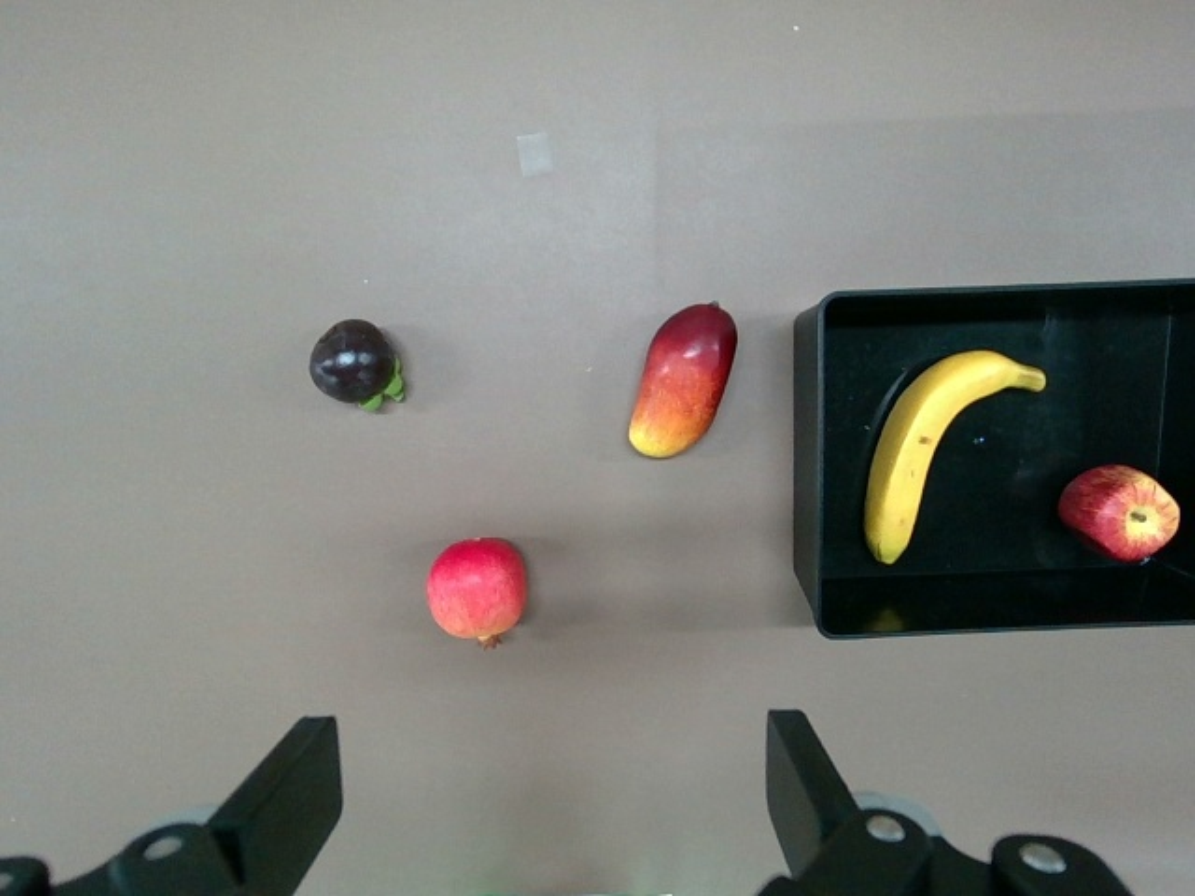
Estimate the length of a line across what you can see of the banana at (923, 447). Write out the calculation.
Actual size ~ 16.0 cm
Edges: (864, 517), (1003, 355)
Apparent size = sqrt((1003 - 864)**2 + (517 - 355)**2) = 213 px
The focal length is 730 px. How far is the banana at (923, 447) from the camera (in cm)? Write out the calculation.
Depth = focal length * actual size / apparent size = 730 * 16.0 / 213 = 54.8 cm
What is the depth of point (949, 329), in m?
0.570
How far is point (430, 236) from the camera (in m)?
0.555
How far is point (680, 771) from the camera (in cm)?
63.5
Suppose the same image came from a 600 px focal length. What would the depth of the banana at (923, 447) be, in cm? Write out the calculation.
Depth = focal length * actual size / apparent size = 600 * 16.0 / 213 = 45.1 cm
